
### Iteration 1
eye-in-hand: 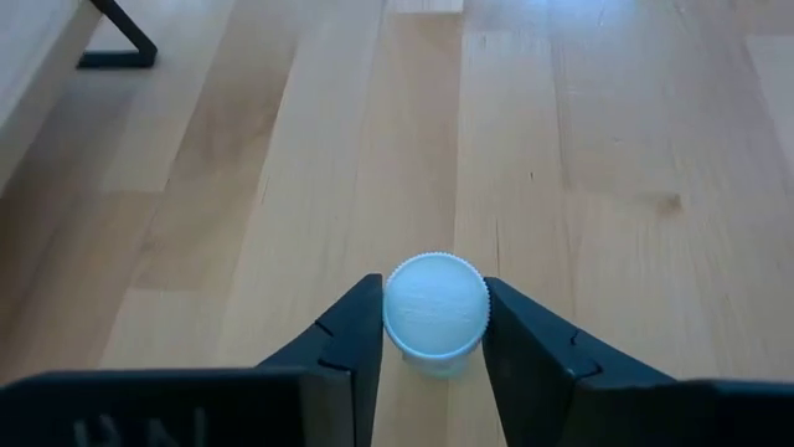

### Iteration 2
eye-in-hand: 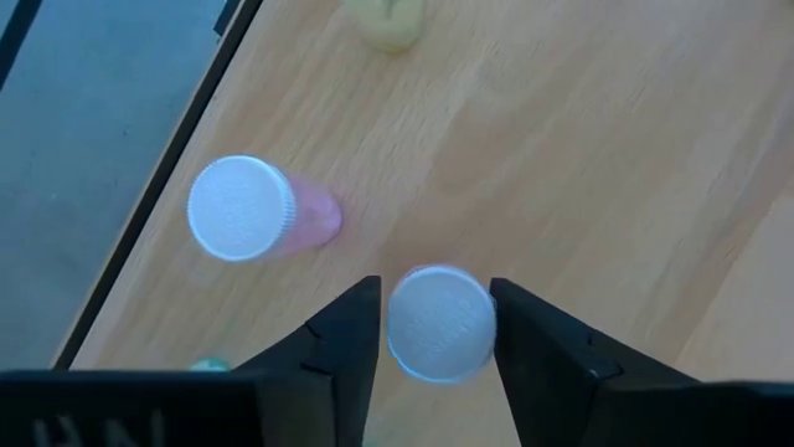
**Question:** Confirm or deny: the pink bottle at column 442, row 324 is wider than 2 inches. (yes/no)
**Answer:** no

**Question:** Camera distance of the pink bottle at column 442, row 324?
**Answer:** 3.5 inches

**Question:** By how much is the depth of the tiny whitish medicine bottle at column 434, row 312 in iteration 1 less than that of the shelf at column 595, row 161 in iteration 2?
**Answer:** 2.0 inches

